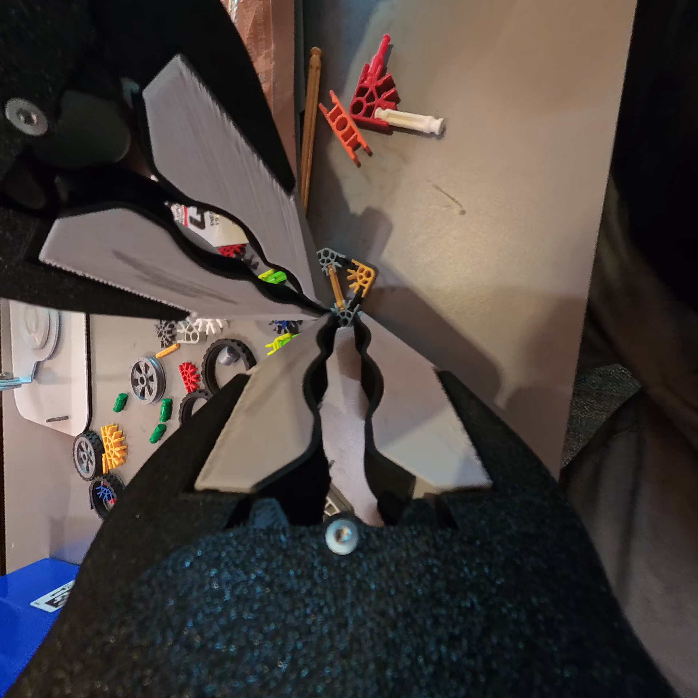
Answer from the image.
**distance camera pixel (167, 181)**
3.1 in

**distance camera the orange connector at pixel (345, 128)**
5.7 in

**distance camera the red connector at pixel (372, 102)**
5.4 in

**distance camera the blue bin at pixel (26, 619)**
8.6 in

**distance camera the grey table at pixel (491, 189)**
4.9 in

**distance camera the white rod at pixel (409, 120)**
5.2 in

